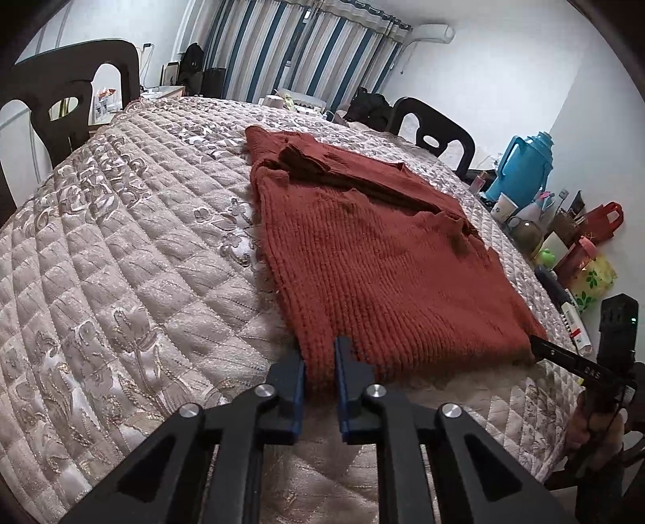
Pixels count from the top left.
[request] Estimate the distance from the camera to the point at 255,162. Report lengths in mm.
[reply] around 219 millimeters
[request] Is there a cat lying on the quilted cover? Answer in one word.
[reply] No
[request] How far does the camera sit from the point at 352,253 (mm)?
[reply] around 172 millimeters
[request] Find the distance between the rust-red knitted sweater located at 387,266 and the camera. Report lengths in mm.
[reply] around 176 millimeters
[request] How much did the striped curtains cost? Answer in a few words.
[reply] Can't tell from the photo.
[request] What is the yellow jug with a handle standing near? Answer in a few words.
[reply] The jug is blue, not yellow; it's near other cluttered items.
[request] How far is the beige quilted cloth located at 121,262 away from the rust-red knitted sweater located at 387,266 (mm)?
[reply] around 184 millimeters
